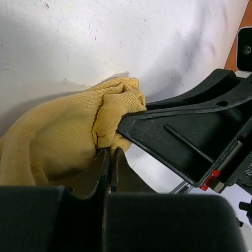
Straight-line distance, the spot at x=201, y=62 to the yellow sock located at x=50, y=138: 0.271 metres.
Straight-line distance, the spot at x=64, y=200 to the spot at x=177, y=140: 0.124 metres.
Straight-line distance, the spot at x=224, y=106 to the spot at x=227, y=23: 0.288 metres.
Straight-line distance, the spot at x=144, y=72 to the spot at x=175, y=19: 0.062 metres.
Comparing the spot at x=177, y=140 with the yellow sock located at x=50, y=138, the object at greater depth is the spot at x=177, y=140.
Relative to the camera, the spot at x=201, y=62 sits at a depth of 0.309 metres.
